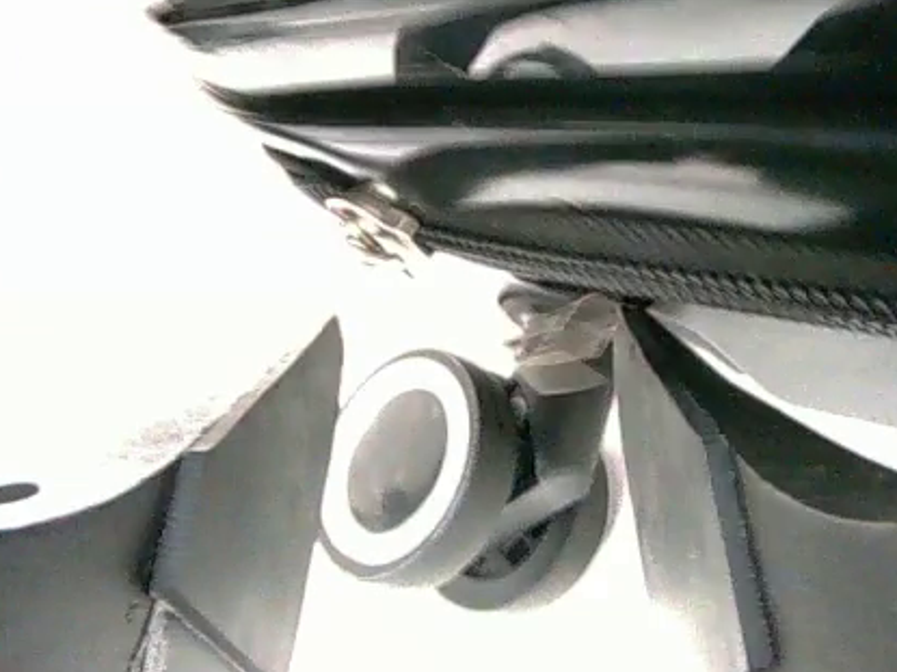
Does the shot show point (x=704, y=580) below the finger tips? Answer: yes
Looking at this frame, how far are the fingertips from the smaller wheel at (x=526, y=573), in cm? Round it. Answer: 8
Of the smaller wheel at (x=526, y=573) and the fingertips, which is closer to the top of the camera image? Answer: the fingertips
